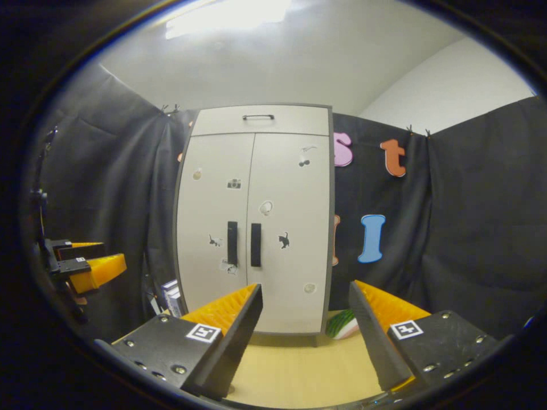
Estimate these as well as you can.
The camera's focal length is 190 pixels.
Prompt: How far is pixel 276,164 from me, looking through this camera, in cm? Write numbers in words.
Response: fifty-seven centimetres

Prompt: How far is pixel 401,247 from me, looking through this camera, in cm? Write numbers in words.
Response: eighty-six centimetres

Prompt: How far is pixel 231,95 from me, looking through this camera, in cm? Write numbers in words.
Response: one hundred ninety-seven centimetres

